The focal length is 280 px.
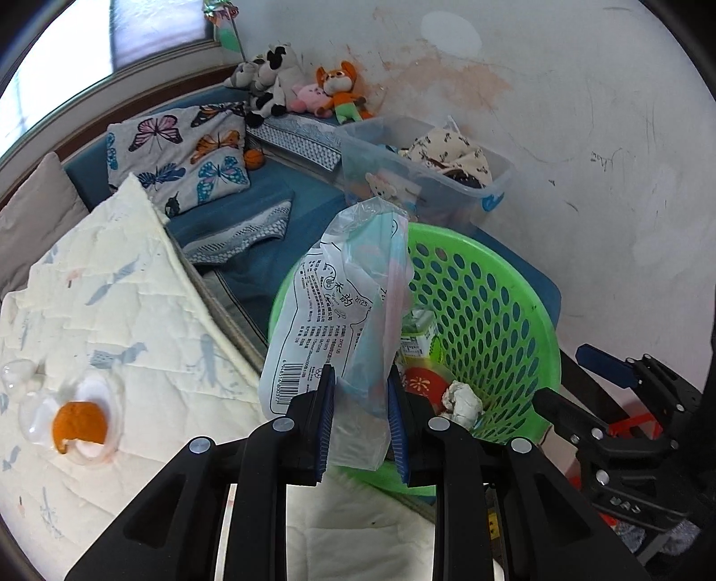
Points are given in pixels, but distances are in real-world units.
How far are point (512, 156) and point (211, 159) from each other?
0.992 m

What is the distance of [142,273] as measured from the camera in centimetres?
23.8

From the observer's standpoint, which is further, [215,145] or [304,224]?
[215,145]

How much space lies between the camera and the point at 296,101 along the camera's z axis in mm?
820

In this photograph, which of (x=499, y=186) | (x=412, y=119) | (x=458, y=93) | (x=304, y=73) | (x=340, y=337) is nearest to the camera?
(x=340, y=337)

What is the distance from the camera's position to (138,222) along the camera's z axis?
0.274m

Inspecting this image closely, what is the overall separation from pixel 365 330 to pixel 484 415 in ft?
0.813

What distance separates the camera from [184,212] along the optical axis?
0.780 m

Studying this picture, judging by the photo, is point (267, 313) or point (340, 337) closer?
point (340, 337)

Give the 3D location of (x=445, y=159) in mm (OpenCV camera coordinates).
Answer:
(215, -351, 577)

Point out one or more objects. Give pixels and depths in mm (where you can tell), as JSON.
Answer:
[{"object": "white quilted blanket", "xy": [112, 291]}, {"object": "printed translucent plastic bag", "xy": [331, 308], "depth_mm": 127}, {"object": "butterfly-print pillow", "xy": [178, 156], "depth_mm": 741}]

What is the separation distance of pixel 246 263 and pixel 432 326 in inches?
19.66

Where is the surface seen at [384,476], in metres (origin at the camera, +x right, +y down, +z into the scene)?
(0.017, 0.109, 0.150)

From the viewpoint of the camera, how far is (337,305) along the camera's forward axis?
12.6 cm

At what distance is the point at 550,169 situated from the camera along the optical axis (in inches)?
21.25

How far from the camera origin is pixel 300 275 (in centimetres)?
13.8

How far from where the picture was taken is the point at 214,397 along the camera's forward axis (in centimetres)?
17.6

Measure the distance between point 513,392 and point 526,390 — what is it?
25 millimetres
